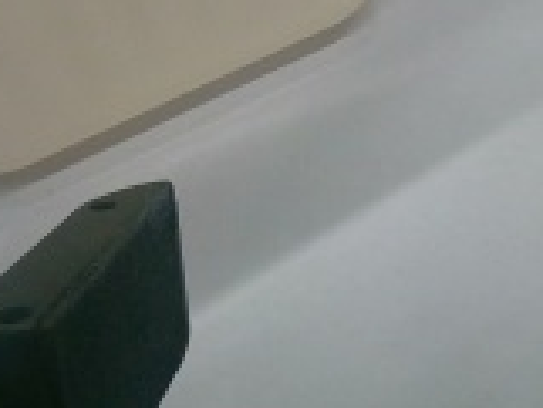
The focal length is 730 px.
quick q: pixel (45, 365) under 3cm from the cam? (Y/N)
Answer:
N
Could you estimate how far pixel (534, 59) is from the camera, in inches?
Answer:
around 7.8in
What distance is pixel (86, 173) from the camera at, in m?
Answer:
around 0.188m
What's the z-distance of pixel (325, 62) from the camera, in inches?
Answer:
around 8.2in
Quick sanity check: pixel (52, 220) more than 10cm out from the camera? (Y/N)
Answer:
Y
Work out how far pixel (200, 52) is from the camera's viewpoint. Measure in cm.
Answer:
around 18.8cm
